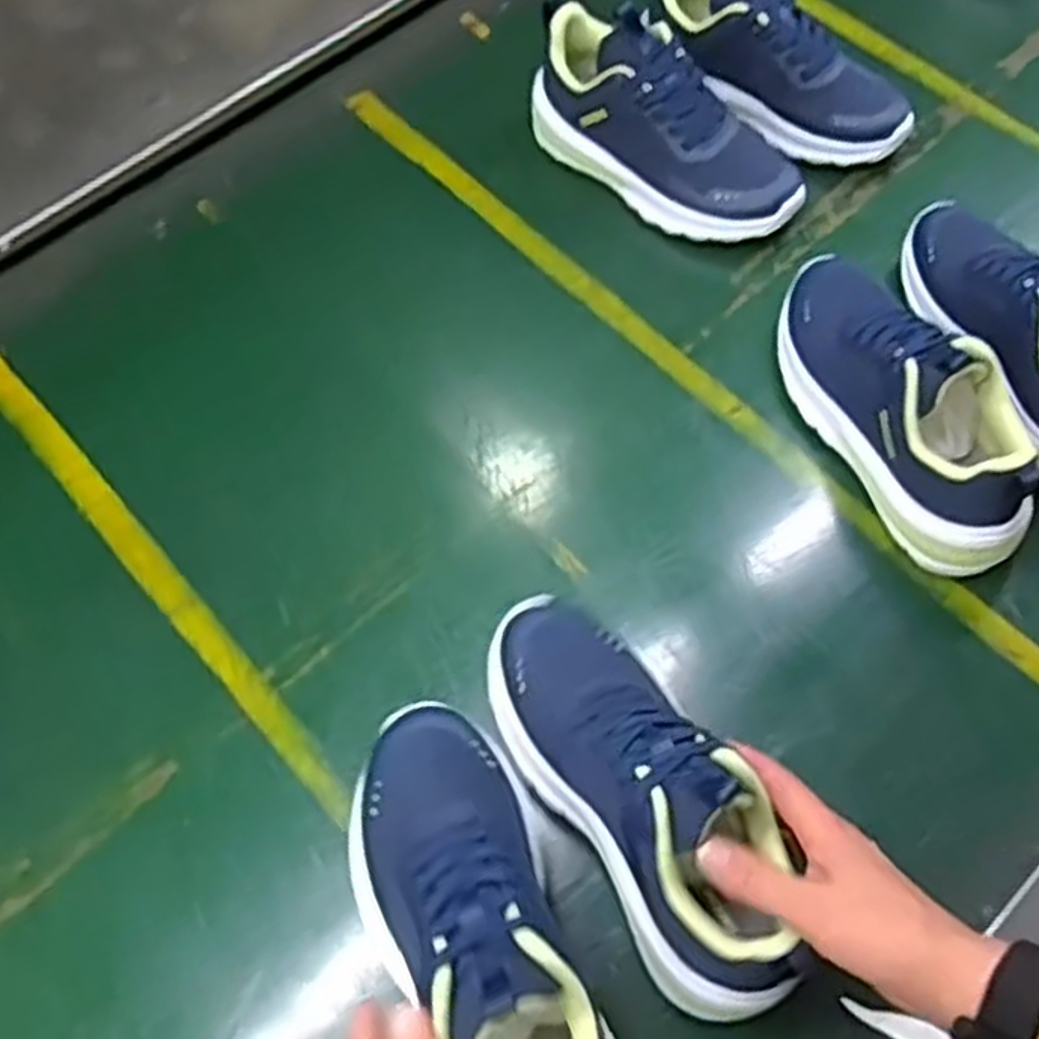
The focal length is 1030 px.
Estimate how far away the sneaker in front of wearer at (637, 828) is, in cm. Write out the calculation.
Opposite edges: (527, 599), (781, 1000)
True span across the view ~ 23.5 cm
Apparent span = sqrt((781 - 527)**2 + (1000 - 599)**2) = 475 px
Distance = focal length * true span / apparent span = 1030 * 23.5 / 475 = 51.0 cm
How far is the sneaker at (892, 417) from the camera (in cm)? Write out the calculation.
Opposite edges: (802, 266), (1016, 549)
True span across the view ~ 21.6 cm
Apparent span = sqrt((1016 - 802)**2 + (549 - 266)**2) = 355 px
Distance = focal length * true span / apparent span = 1030 * 21.6 / 355 = 62.7 cm
